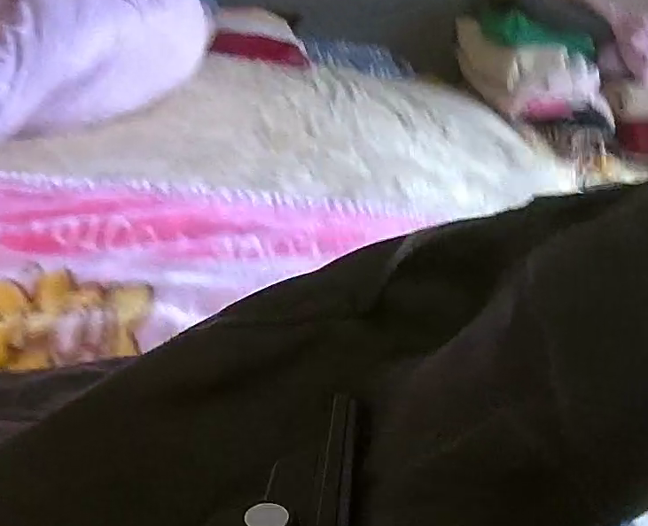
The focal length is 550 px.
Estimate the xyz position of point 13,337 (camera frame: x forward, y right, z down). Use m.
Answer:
(0.377, -0.244, 0.056)

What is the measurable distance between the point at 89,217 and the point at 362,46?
149.3 centimetres

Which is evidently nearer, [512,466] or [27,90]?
[512,466]

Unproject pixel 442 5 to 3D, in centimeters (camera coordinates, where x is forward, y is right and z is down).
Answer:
(181.5, 42.0, -94.7)

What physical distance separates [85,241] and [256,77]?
3.067 ft

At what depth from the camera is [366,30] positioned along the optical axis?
1.828 m

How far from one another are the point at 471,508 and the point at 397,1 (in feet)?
6.529

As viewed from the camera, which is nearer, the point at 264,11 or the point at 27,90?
the point at 27,90

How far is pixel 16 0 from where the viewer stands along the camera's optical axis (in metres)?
0.722

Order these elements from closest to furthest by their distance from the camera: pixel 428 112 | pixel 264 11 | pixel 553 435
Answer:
pixel 553 435, pixel 428 112, pixel 264 11

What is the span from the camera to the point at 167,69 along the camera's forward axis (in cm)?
96.5

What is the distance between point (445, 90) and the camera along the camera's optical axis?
166.7cm

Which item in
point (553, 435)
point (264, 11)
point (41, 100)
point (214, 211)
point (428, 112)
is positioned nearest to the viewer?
point (553, 435)

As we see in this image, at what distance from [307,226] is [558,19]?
4.519 ft

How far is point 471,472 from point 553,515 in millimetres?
15

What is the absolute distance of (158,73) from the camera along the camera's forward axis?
93.6 cm

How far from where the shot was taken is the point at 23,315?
16.15 inches

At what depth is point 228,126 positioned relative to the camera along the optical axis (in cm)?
97.9

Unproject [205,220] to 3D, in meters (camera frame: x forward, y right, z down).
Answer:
(0.614, -0.136, -0.049)

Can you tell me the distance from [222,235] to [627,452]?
21.87 inches

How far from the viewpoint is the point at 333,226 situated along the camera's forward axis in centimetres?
66.5

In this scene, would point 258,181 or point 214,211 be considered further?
point 258,181

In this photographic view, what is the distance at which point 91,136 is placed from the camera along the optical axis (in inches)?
32.38
